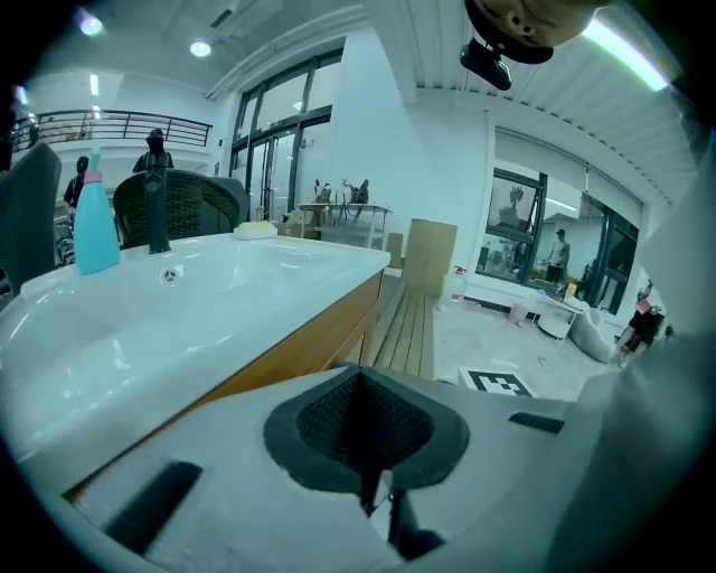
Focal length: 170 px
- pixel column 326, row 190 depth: 1.84 m.
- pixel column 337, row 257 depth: 0.26 m.
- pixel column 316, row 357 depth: 0.16 m.
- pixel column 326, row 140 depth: 2.60 m.
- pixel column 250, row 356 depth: 0.08 m.
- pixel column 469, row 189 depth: 1.81 m.
